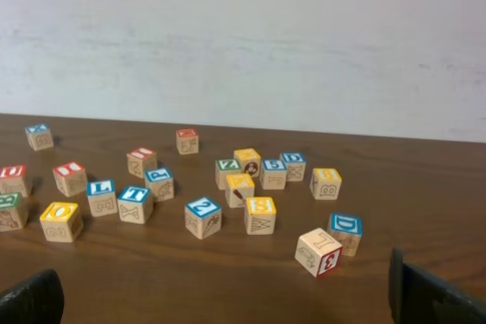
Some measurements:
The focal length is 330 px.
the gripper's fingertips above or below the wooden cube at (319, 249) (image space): below
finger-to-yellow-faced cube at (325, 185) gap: 34.1cm
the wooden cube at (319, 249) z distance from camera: 30.3cm
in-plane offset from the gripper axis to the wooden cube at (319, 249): right: 8.8cm, down: 11.4cm
